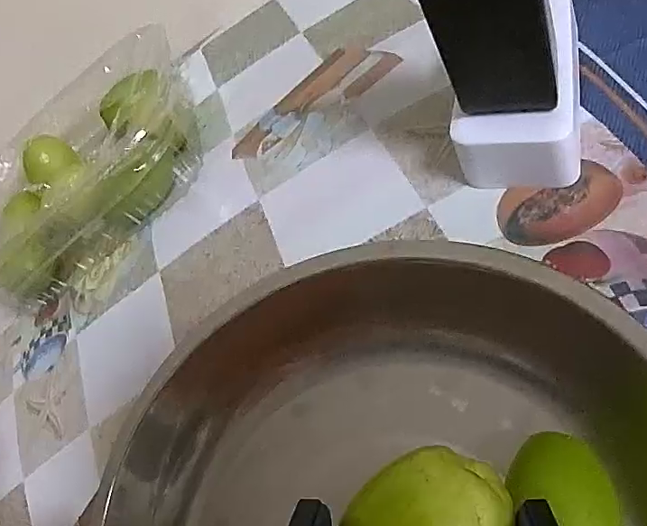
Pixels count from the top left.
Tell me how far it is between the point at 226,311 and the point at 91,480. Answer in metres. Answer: 0.127
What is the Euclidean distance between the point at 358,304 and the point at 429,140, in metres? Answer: 0.096
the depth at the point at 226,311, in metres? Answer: 0.210
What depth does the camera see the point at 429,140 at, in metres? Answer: 0.253
